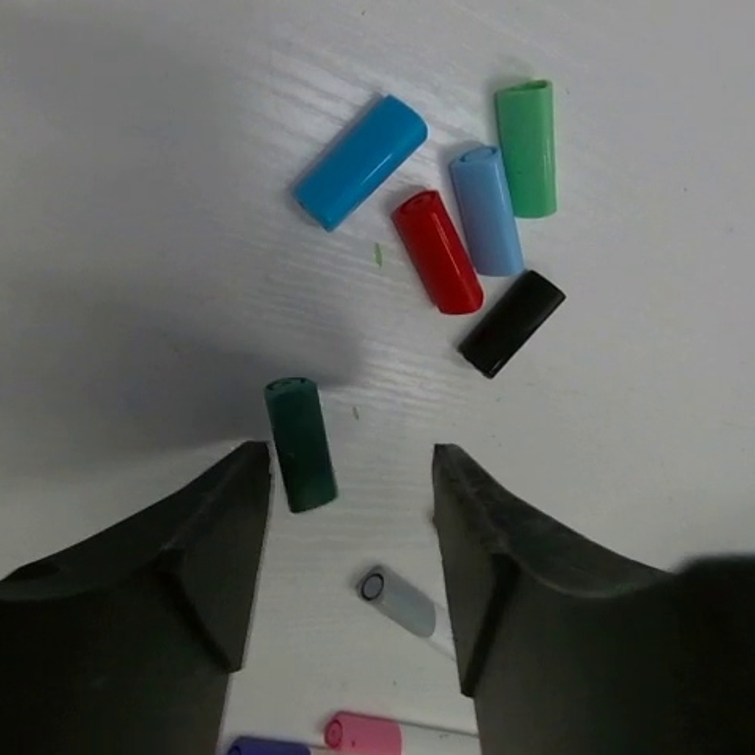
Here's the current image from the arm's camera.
Find a red cap and give the pixel.
436,252

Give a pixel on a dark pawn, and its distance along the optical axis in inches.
not visible

How far away along the pointing direction is the black cap from the gripper fingertips?
1.4 inches

How big is the sideways gap from the hand to the dark teal cap @ 302,444, and which way?
left: 0.5 inches

i need the depth for the bright blue cap
5.1 inches

